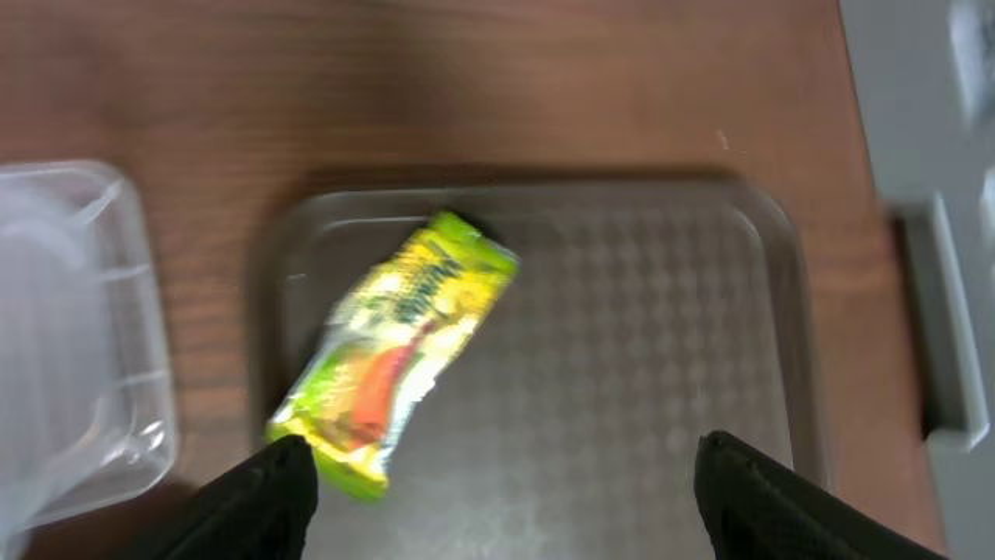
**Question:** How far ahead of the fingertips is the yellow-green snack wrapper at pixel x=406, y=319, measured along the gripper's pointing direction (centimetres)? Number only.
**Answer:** 13

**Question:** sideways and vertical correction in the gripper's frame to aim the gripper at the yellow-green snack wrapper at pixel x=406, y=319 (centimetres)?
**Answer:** left: 4, down: 5

